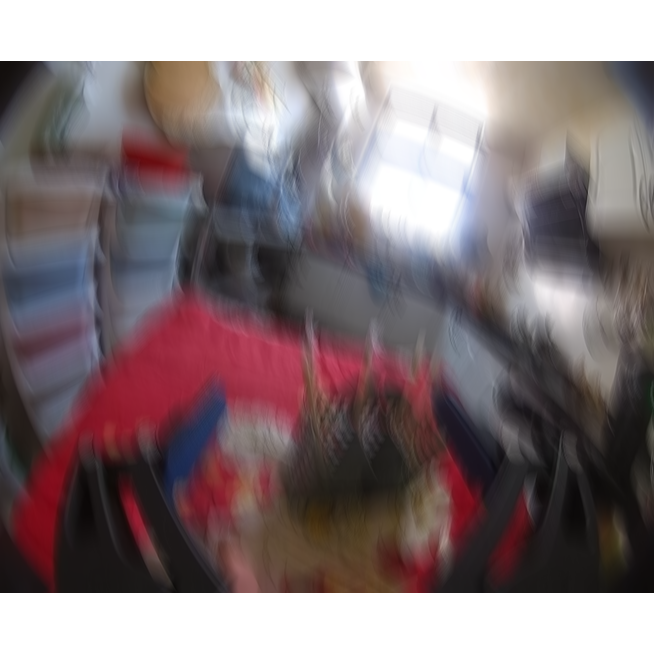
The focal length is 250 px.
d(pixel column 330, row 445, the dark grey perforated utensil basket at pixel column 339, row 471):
0.084 m.
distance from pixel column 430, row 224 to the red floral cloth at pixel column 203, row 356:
2.516 m.
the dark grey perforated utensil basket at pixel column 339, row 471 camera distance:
0.216 m.
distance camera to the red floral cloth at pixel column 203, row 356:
0.435 m.
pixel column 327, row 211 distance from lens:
2.346 m.
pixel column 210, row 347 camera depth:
0.468 m.
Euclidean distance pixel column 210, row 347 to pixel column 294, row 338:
0.231 m.
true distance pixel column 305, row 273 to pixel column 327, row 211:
0.782 m.
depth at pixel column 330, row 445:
0.298 m.
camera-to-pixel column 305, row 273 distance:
2.048 m.
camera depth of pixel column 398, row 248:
2.369 m.
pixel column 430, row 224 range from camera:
2.310 m.
